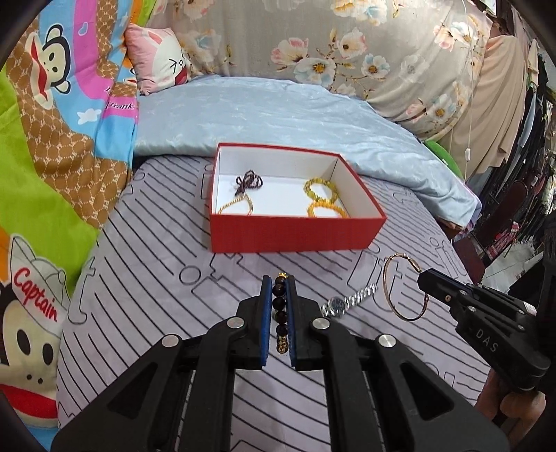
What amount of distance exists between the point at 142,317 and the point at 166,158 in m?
0.319

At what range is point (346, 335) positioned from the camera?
65 mm

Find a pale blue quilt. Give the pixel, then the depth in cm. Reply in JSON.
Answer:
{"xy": [278, 115], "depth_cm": 58.0}

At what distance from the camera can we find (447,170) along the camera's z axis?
28.46 inches

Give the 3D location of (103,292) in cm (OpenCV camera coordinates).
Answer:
(-20.0, 7.6, 17.4)

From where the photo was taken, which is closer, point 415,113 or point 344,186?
point 344,186

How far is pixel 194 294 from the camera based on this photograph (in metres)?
0.210

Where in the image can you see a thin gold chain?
[238,207]

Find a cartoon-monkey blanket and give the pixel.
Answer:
(52, 139)

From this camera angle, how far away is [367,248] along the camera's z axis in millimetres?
309

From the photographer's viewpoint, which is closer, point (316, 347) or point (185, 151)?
point (316, 347)

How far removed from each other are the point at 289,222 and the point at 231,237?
0.067 meters

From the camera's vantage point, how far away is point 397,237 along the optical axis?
13.45 inches

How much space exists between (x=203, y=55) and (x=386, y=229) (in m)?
1.121

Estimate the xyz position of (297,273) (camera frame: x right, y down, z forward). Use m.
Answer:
(0.024, 0.058, 0.256)

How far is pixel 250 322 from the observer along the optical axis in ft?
0.260

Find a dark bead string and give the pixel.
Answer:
(248, 180)

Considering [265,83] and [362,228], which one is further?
[265,83]

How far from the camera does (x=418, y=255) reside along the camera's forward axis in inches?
12.51

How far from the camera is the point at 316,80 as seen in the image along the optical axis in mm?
958

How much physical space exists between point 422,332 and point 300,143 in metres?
0.431
